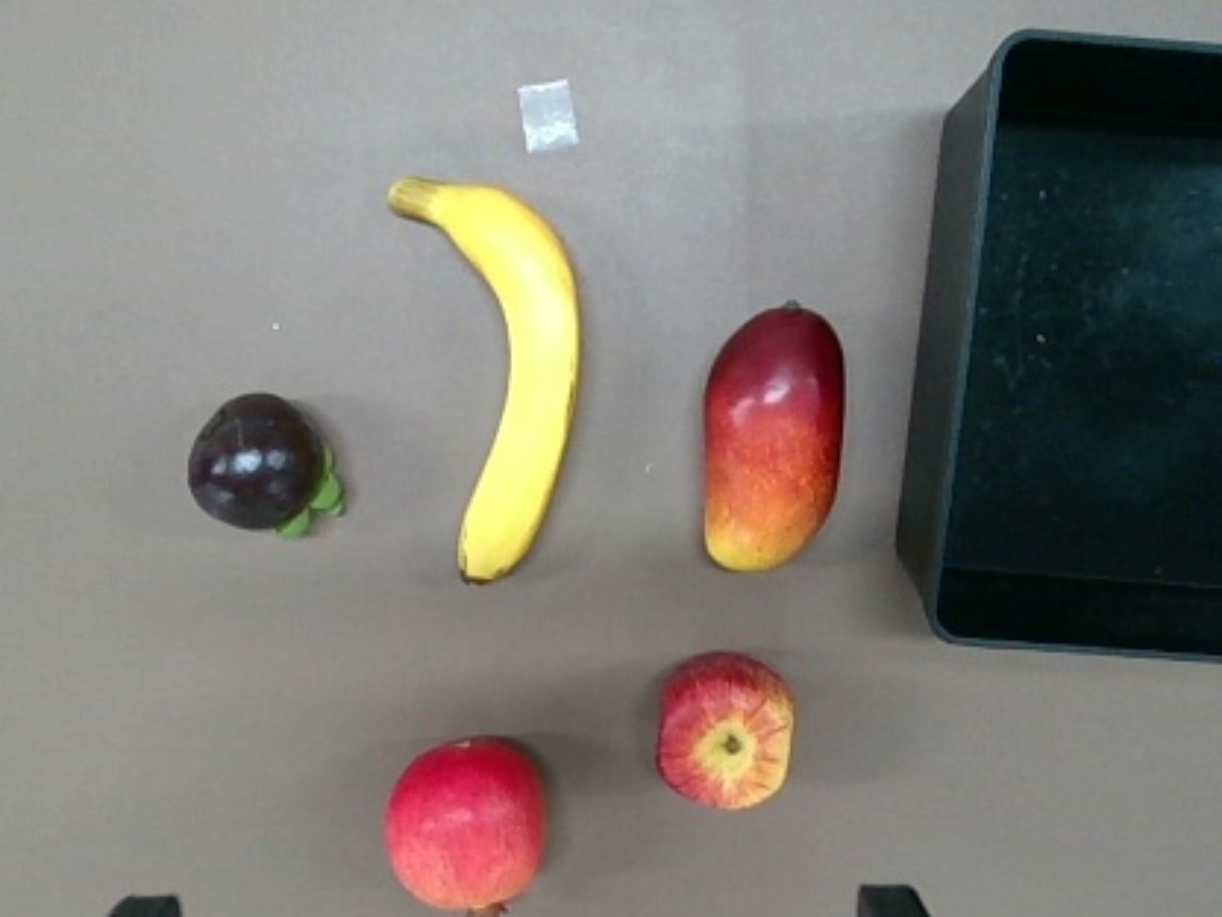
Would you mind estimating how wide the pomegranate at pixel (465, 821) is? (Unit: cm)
Roughly 7.7 centimeters.
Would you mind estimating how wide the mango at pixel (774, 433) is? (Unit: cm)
Roughly 6.1 centimeters.
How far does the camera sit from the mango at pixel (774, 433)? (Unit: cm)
The mango at pixel (774, 433) sits about 49.3 centimeters away.
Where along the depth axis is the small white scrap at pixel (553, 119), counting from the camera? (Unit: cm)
About 52.7 centimeters from the camera.
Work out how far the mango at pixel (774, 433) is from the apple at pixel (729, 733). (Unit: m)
That's roughly 0.136 meters.
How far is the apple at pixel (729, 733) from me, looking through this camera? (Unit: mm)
Roughly 512 millimeters from the viewpoint.
